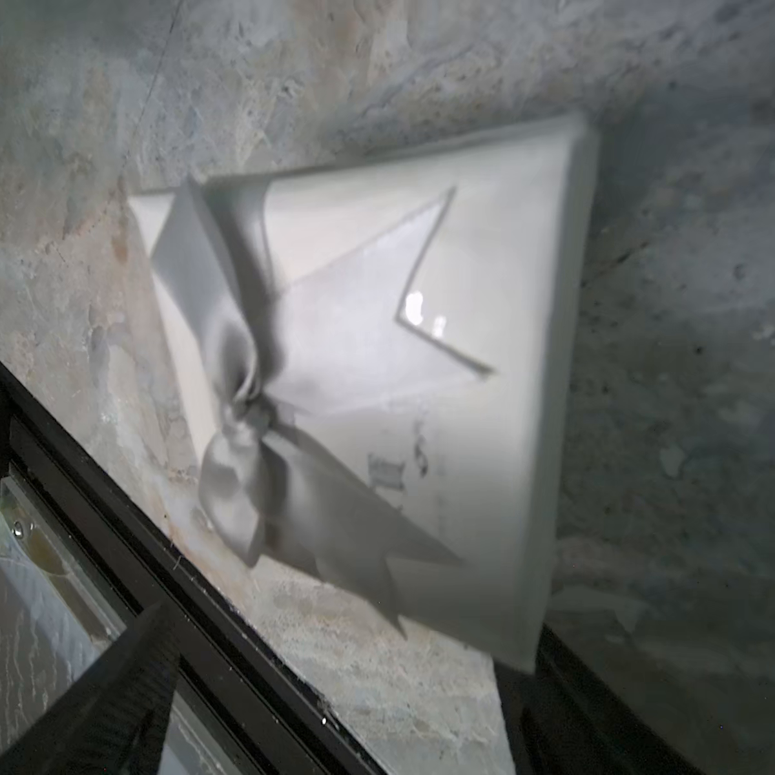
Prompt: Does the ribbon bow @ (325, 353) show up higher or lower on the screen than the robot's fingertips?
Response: higher

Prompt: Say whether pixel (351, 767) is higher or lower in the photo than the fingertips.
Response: lower

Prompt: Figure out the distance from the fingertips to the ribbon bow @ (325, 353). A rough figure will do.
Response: 6 centimeters

